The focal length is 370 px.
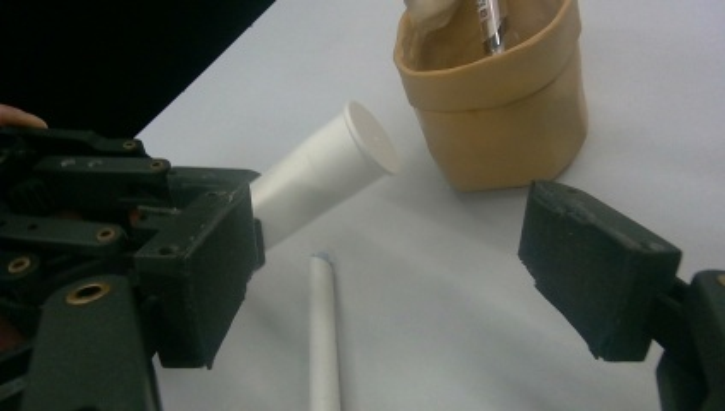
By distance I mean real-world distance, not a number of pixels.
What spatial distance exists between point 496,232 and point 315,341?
0.315 feet

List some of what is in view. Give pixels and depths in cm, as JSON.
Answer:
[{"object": "tube", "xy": [327, 177], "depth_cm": 11.2}]

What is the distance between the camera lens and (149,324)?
6.6 cm

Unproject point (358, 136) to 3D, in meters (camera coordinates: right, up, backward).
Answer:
(-0.001, 0.019, -0.105)

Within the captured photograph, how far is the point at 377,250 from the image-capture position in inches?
7.54

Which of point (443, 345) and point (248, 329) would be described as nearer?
point (443, 345)

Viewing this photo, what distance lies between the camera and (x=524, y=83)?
0.123 m

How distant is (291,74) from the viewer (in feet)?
1.157

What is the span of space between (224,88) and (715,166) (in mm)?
404

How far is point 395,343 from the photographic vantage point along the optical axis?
6.25 inches

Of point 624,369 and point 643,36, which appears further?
point 643,36

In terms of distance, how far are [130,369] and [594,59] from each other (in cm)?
24.1

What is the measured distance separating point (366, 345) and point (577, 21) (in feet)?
0.485

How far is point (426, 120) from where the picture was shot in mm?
153

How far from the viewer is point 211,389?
7.32 inches

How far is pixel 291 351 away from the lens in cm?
17.9

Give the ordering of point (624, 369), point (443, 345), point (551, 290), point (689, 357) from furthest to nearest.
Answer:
point (443, 345) → point (624, 369) → point (551, 290) → point (689, 357)

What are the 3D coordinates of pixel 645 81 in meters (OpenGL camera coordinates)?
(0.138, 0.060, -0.179)
